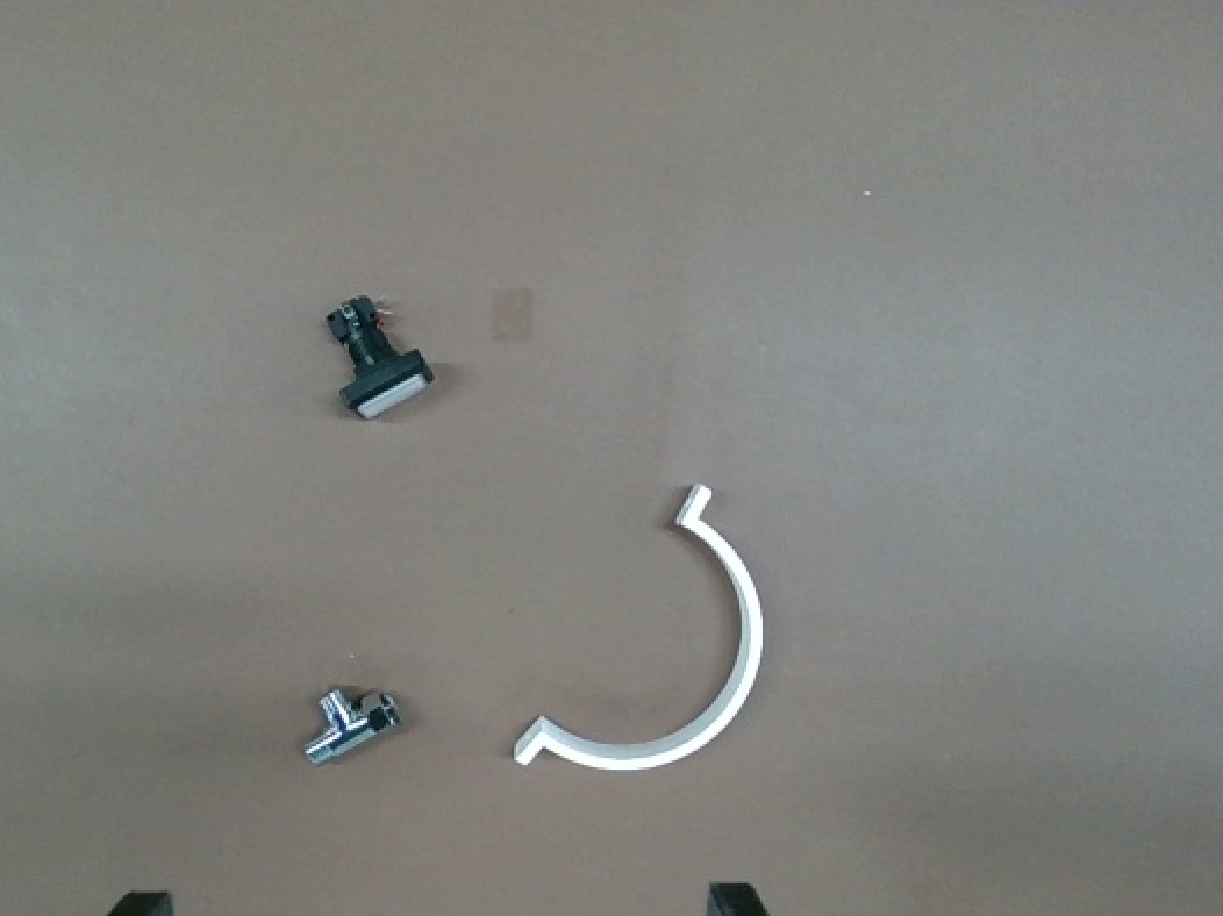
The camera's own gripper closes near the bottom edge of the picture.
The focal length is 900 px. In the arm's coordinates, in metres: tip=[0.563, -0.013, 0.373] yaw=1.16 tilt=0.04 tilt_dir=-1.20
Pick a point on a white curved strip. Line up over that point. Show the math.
White curved strip: pixel (617, 756)
Where the gripper would land: (502, 599)
Gap right in the picture ≈ 0.066 m
Gap up in the picture ≈ -0.094 m
Picture right, in the arm's axes = (cos(yaw), sin(yaw)) = (cos(1.16), sin(1.16)) = (0.399, 0.917)
Picture up, in the arm's axes = (-sin(yaw), cos(yaw)) = (-0.917, 0.399)
Move = gap right · picture right + gap up · picture up = 0.066 · (0.399, 0.917) + (-0.094) · (-0.917, 0.399) = (0.113, 0.023) m
New position = tip + move = (0.563, -0.013) + (0.113, 0.023) = (0.676, 0.010) m
Length of the move = √(0.113² + 0.023²) = 0.115 m
Lined up to begin with (within 0.02 m)? 0.115 ≥ 0.02, so no
